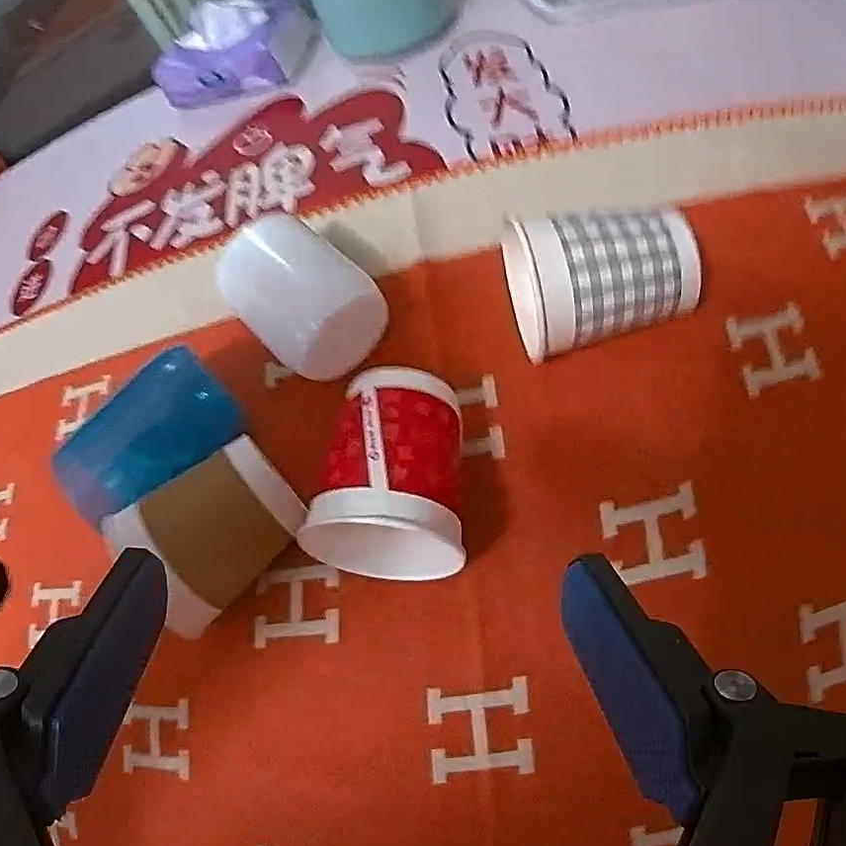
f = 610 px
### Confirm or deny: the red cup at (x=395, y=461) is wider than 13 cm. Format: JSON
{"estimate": false}

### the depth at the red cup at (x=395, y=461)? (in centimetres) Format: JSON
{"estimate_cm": 24.3}

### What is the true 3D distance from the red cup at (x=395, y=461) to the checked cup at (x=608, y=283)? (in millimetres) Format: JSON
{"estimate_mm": 124}

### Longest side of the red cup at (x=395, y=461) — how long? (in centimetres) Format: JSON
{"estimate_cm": 10.0}

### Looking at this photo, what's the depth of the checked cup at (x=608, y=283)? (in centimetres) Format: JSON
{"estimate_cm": 25.3}

